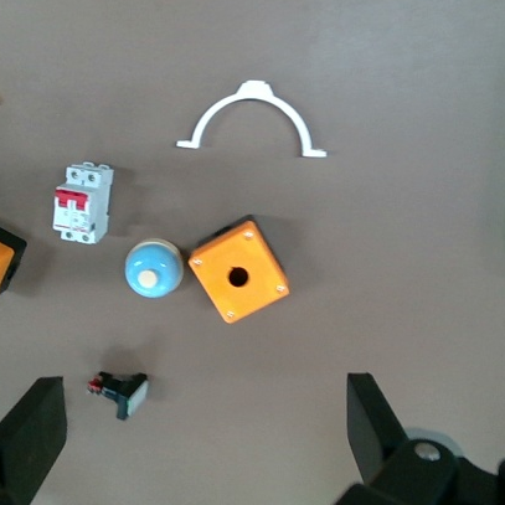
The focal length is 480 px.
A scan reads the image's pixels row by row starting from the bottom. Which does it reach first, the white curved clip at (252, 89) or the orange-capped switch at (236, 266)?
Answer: The orange-capped switch.
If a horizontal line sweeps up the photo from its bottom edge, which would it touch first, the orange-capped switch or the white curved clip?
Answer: The orange-capped switch.
